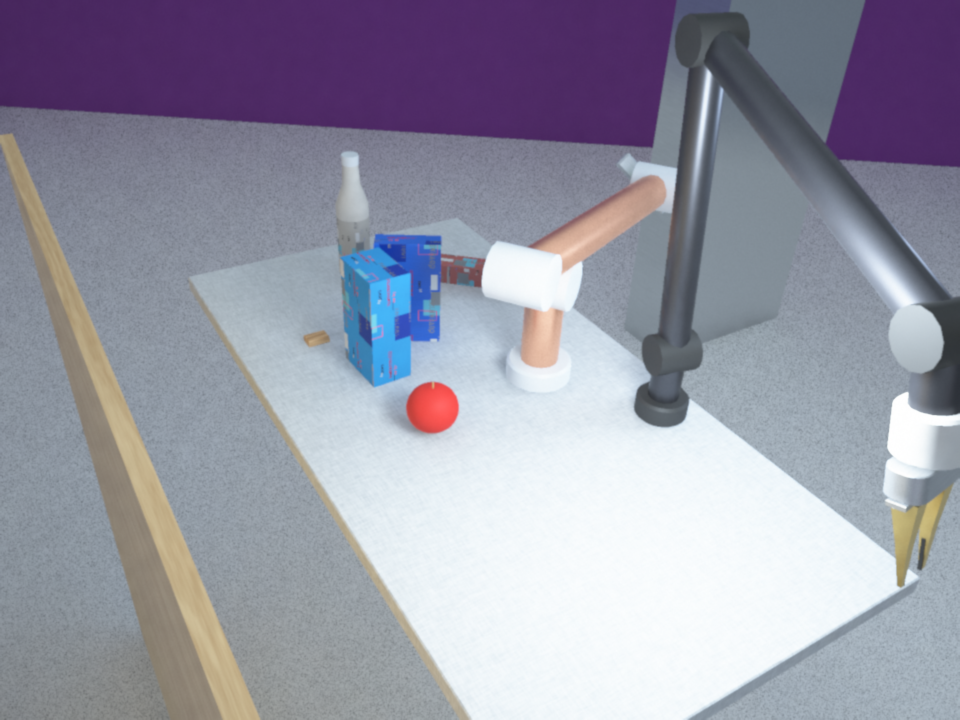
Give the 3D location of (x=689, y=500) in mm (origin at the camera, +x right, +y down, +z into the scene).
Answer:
(282, 189, 1144)

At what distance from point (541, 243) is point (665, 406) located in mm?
308

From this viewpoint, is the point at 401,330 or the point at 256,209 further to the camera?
the point at 256,209

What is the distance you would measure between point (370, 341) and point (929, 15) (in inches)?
166.63

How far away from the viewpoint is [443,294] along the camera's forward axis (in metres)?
1.57

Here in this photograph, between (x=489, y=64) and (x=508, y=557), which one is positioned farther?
(x=489, y=64)

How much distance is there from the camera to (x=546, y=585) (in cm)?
101.4

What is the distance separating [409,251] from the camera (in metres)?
1.34

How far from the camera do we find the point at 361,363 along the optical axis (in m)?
1.34

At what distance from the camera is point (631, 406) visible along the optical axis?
51.62 inches

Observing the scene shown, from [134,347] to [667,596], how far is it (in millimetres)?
2437

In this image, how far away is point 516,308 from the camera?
1538 mm

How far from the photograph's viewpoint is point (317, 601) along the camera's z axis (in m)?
2.09

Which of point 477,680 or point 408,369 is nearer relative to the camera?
point 477,680

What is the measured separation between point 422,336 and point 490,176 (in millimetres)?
3053

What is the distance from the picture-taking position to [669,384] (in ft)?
4.08

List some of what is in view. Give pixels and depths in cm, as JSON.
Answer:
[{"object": "bottle", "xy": [351, 210], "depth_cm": 152.9}]

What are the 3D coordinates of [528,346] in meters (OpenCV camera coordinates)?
(0.075, -0.021, 1.312)
